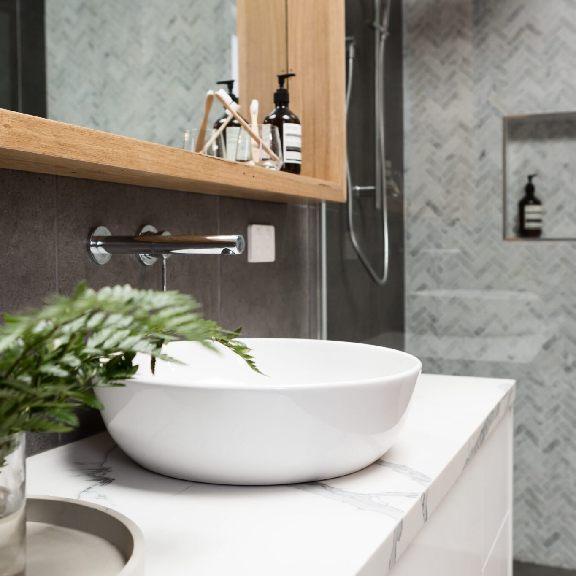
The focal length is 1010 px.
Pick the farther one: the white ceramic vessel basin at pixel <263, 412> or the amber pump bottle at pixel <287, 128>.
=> the amber pump bottle
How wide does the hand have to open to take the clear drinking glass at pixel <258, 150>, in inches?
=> 3.2 in
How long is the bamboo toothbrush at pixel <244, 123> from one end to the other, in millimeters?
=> 176 mm
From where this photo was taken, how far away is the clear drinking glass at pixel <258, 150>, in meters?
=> 1.989 m
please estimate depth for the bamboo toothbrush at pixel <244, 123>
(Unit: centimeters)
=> 192.8 cm
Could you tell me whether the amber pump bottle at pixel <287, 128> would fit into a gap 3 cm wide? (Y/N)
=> N
